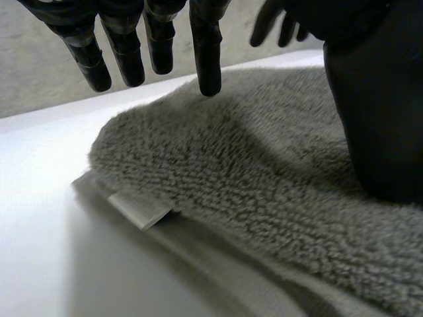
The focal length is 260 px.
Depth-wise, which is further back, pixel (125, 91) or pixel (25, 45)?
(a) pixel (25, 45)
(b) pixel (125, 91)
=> (b)
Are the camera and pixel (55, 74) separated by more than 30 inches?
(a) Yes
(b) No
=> (b)
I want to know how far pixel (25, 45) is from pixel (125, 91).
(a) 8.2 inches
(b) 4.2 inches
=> (a)
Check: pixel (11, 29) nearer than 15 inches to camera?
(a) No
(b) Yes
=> (a)
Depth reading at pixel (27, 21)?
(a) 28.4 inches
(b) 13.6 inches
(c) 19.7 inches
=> (c)
